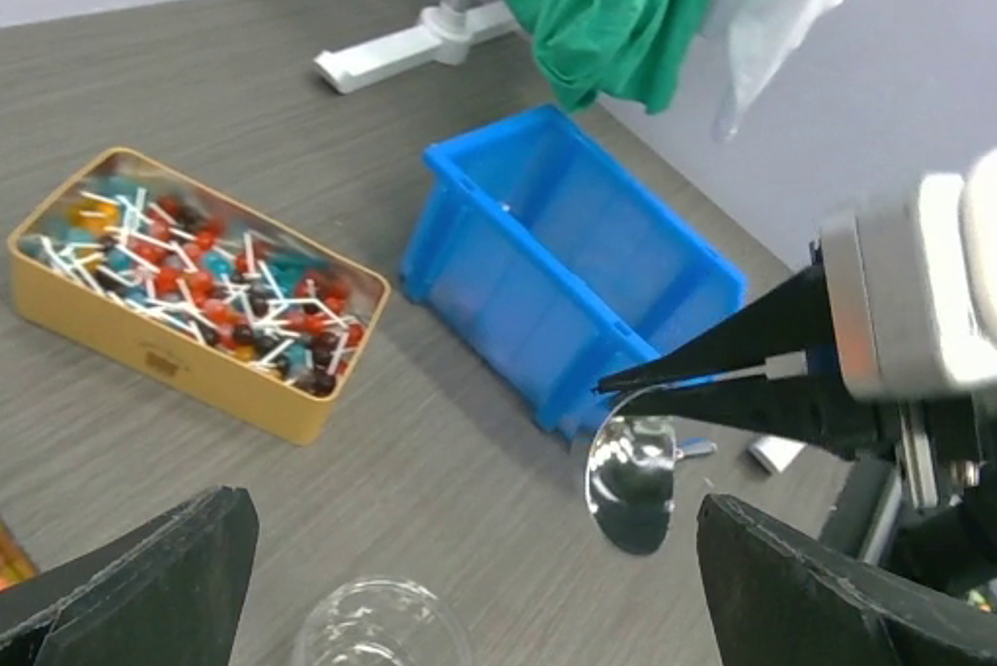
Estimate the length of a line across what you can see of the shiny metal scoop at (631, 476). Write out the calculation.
Physical span ≈ 3.8 cm
Edge pixels: (589, 453), (671, 498)
Apparent span = √((671 − 589)² + (498 − 453)²) = 94 px
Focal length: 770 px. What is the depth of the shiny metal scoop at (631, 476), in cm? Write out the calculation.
Distance = focal length × physical span / apparent span = 770 × 3.8 / 94 = 31.1 cm
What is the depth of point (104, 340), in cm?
42.9
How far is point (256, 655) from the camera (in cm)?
38.2
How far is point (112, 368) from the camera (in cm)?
43.7
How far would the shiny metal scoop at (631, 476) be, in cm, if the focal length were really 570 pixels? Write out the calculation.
Distance = focal length × physical span / apparent span = 570 × 3.8 / 94 = 23.0 cm
